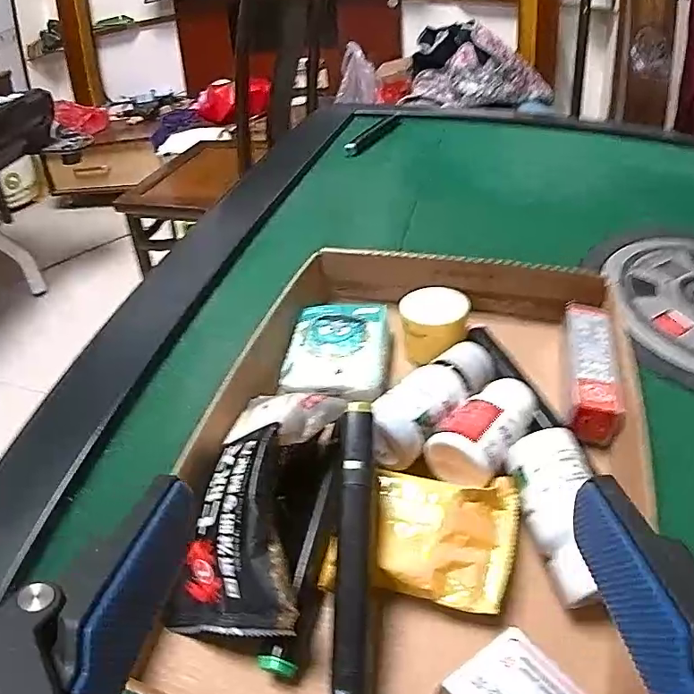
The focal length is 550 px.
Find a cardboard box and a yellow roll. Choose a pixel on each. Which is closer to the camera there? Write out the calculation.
Cardboard box: at (215, 688), depth ≈ 18.4 cm
Yellow roll: at (434, 312), depth ≈ 32.0 cm
Depths: 18.4 < 32.0
Closer: cardboard box
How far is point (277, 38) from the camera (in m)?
1.039
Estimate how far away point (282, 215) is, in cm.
51.2
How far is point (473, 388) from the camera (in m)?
0.281
